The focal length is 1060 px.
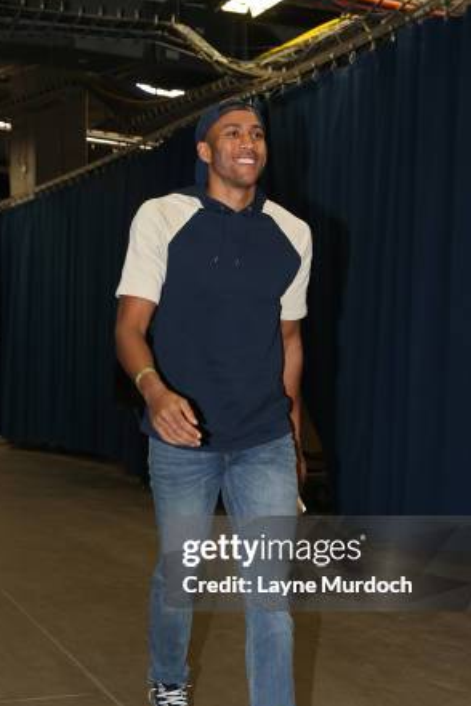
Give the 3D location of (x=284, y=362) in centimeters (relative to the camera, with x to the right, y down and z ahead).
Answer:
(10, 2, 212)

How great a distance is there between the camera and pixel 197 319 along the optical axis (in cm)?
194

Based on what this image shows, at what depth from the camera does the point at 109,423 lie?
7.49 metres

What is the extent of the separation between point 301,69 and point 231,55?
294cm

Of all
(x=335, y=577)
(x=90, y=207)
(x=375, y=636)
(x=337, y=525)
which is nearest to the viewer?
(x=375, y=636)

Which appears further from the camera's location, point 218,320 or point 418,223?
point 418,223

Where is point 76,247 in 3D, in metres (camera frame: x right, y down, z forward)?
(-1.23, -0.82, 8.23)

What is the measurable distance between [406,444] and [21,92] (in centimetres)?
670

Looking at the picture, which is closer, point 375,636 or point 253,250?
point 253,250

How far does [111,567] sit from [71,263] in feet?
15.0

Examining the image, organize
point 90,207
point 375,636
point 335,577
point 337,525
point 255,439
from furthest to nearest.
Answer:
point 90,207, point 337,525, point 335,577, point 375,636, point 255,439

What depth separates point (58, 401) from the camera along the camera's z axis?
847cm

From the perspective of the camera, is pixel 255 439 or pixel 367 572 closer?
pixel 255 439

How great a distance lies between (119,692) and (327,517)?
2.70 m

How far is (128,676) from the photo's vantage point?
8.78ft

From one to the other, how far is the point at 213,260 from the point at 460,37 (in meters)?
2.61

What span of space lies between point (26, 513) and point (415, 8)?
3061 millimetres

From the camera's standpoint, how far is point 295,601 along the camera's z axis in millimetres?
3501

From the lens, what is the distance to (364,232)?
4.67m

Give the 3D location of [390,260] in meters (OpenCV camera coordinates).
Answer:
(0.65, -0.39, 4.47)

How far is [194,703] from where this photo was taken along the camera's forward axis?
8.09 feet

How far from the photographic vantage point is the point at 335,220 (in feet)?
16.0

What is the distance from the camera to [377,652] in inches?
115
